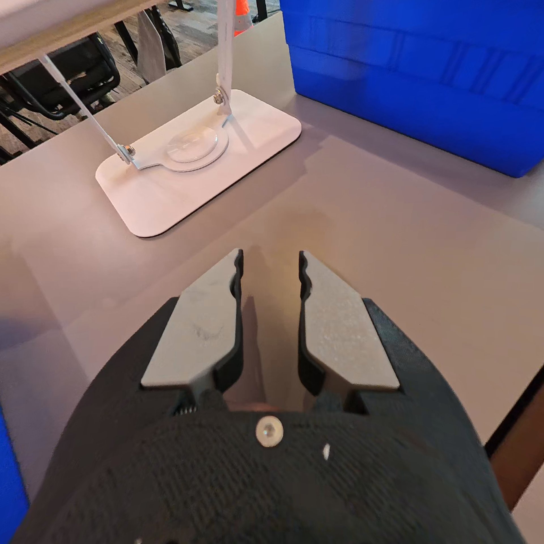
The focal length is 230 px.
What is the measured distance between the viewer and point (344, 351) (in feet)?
0.236

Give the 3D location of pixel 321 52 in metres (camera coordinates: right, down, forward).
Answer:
(0.052, -0.228, 0.237)

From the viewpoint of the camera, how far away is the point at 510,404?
0.127 metres

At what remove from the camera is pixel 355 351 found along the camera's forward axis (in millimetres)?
72

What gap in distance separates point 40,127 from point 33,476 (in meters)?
3.019

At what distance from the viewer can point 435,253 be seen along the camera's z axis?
17.4 cm

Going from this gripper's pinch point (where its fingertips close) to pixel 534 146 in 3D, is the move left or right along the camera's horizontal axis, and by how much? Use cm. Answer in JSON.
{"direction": "right", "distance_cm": 19.4}

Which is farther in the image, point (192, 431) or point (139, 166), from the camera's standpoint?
point (139, 166)

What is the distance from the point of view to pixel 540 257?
161 mm

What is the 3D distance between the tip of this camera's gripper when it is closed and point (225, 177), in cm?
13.6

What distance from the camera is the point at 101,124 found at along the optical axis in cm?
34.6

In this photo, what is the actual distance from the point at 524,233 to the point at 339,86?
0.223 meters

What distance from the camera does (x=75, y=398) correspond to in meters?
0.166

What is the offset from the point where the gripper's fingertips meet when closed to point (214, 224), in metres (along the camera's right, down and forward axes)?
(-0.055, -0.031, 0.069)

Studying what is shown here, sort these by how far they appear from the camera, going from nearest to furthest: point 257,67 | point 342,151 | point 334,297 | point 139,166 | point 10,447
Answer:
point 334,297
point 10,447
point 342,151
point 139,166
point 257,67

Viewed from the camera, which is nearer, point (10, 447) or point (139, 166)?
point (10, 447)

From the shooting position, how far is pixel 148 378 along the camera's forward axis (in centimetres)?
6.4

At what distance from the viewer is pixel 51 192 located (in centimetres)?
28.6

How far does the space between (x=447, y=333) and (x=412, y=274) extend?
45 millimetres

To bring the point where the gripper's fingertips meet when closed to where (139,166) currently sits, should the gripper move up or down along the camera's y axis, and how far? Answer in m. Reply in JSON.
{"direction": "up", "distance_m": 0.110}

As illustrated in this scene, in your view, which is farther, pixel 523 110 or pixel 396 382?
pixel 523 110

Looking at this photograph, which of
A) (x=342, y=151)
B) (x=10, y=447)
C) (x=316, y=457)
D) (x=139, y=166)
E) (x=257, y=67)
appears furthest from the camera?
(x=257, y=67)

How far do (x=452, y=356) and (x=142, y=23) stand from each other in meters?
2.365

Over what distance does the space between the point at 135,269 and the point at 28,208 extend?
0.646ft

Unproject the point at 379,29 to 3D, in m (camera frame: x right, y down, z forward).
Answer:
(0.088, -0.198, 0.186)

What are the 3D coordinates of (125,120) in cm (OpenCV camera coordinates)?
(-21.8, -22.5, 34.0)

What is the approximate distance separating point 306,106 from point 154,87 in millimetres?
270
